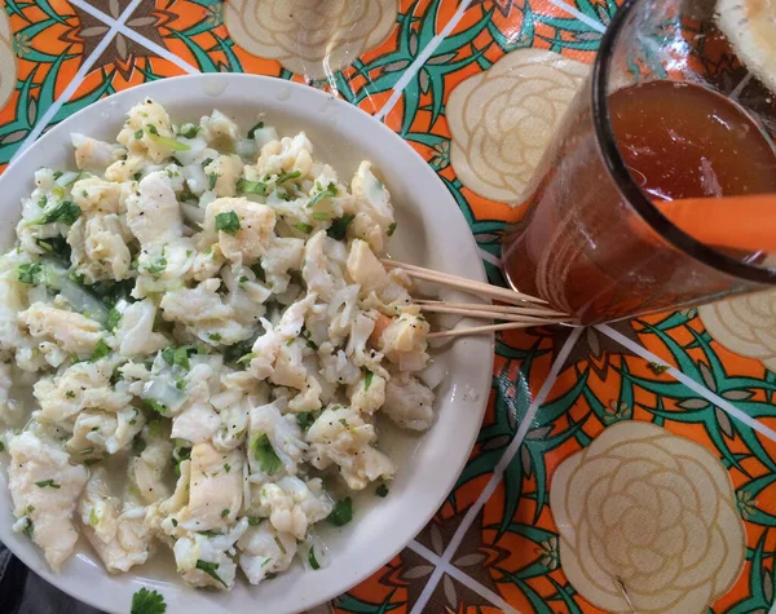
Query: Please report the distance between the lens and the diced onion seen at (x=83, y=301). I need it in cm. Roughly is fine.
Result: 43 cm.
